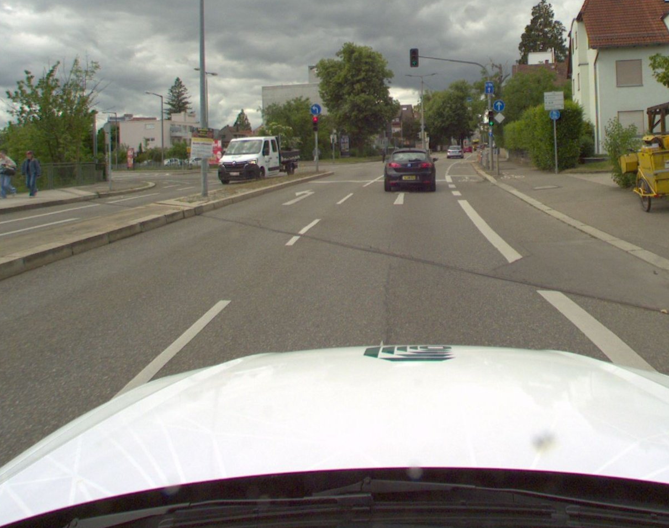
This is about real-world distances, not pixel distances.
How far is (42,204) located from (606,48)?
25962 mm

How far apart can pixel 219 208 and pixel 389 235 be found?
6101 mm

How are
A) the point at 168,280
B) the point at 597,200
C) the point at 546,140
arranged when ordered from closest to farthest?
1. the point at 168,280
2. the point at 597,200
3. the point at 546,140

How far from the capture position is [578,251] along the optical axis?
24.7ft

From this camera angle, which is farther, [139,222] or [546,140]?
[546,140]

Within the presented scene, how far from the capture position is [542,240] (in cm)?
838

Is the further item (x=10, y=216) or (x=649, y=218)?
(x=10, y=216)

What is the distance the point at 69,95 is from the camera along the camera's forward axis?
2610 centimetres

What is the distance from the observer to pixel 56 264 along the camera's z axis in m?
7.82

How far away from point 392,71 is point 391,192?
54.2 metres

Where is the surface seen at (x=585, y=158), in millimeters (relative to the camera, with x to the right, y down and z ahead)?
(11567, -4621, 23093)

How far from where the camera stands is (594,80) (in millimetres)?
27708

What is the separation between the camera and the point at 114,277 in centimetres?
688

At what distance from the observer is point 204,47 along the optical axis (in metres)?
14.8

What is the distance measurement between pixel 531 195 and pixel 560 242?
7.02 m

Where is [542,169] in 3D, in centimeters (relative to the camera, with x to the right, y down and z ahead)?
(1020, -443, 2498)

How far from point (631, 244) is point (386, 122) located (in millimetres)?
65909

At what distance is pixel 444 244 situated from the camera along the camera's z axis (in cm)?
828

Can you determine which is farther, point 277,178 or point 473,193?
point 277,178

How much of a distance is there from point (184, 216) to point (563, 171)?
16291 millimetres

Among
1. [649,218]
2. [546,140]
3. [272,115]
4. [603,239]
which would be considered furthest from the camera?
[272,115]

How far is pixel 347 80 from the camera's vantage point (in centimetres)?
6427

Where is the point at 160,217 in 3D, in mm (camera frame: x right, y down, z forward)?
(-3372, -955, 11116)
